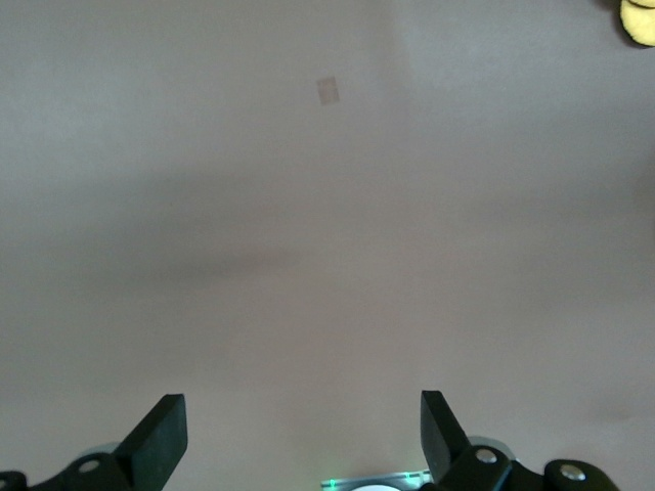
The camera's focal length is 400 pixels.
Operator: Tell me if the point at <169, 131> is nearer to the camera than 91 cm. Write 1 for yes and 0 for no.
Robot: 1
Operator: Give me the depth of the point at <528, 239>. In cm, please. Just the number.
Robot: 55.5
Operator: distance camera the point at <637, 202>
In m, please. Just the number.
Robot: 0.540
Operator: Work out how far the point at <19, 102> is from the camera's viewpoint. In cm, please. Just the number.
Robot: 48.1
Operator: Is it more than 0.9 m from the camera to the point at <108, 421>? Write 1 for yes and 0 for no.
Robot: 0
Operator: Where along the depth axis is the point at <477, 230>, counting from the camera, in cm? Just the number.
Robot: 54.9
